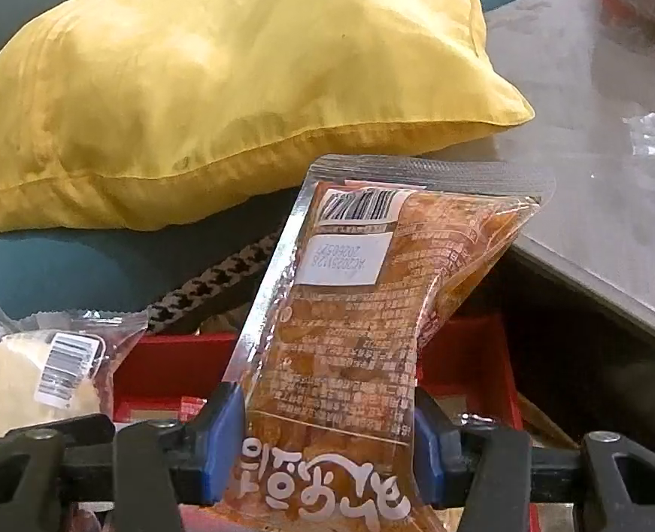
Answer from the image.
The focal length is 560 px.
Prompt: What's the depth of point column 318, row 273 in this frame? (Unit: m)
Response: 0.154

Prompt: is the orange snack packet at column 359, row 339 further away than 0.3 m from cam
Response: no

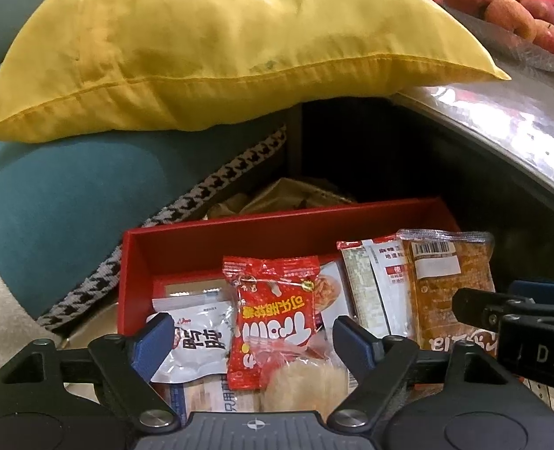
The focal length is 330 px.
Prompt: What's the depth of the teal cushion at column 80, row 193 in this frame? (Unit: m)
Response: 0.208

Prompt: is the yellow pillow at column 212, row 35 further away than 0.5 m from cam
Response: no

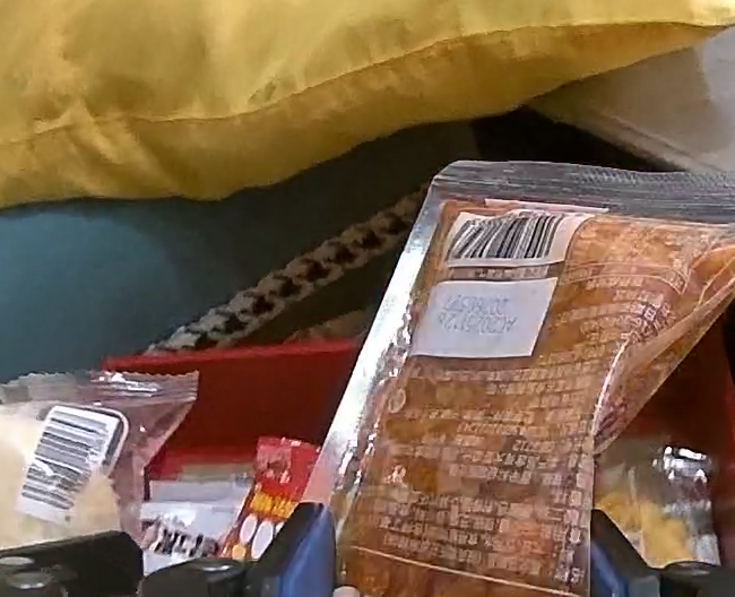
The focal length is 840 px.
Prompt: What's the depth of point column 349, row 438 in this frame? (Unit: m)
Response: 0.158

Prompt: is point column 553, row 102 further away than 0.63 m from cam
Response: no

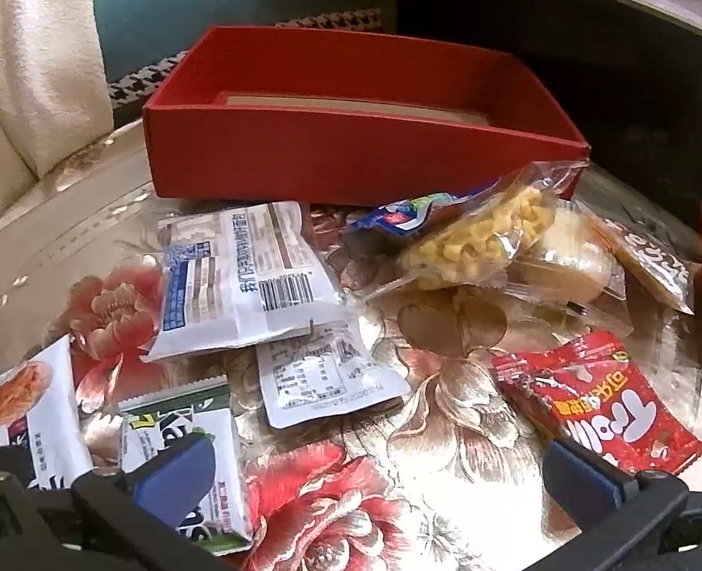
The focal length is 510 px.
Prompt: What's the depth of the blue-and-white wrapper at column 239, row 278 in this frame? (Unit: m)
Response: 0.250

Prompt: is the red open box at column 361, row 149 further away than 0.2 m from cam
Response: yes

